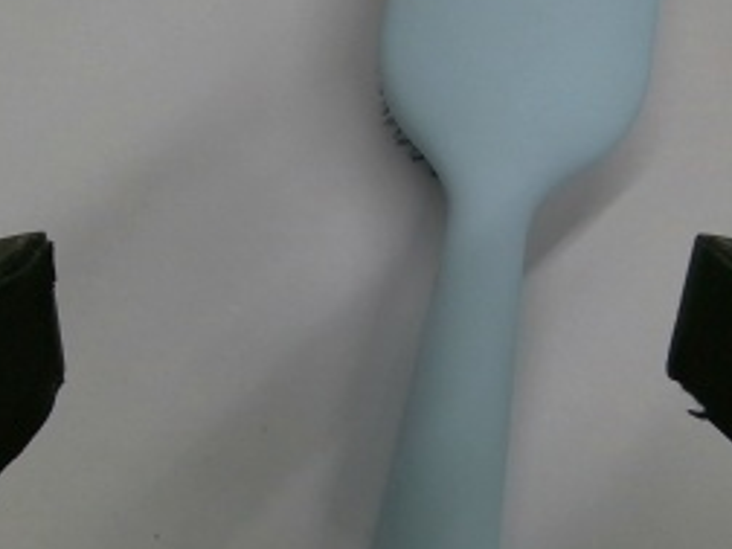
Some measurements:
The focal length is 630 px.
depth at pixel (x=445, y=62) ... 15.9 cm
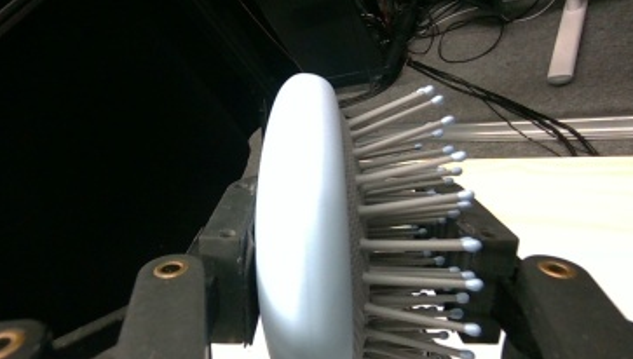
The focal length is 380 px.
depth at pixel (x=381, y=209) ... 8.3 cm
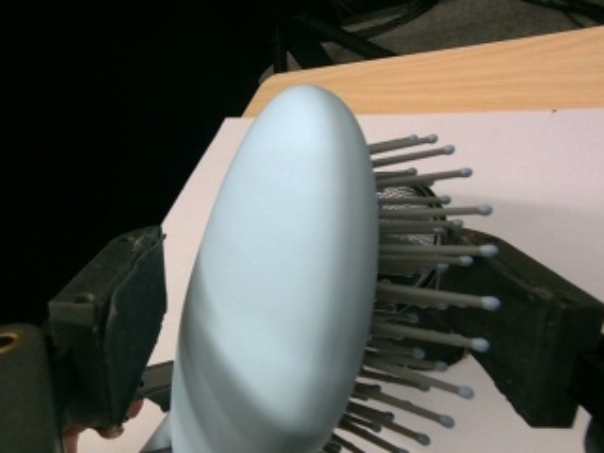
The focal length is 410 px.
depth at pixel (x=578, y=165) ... 27.8 cm
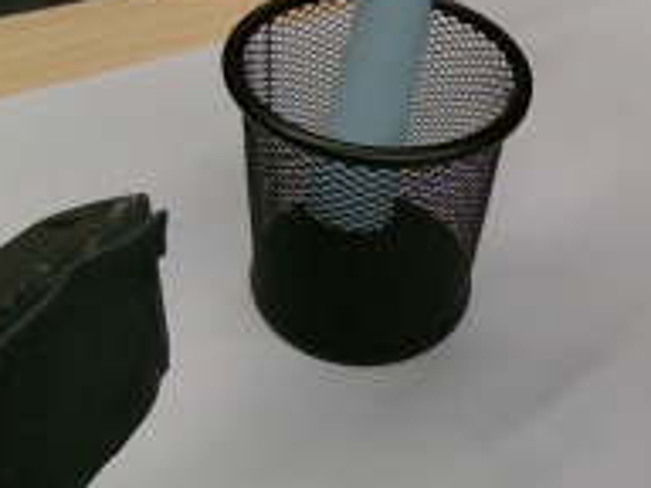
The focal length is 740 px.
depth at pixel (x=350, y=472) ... 23.4 cm
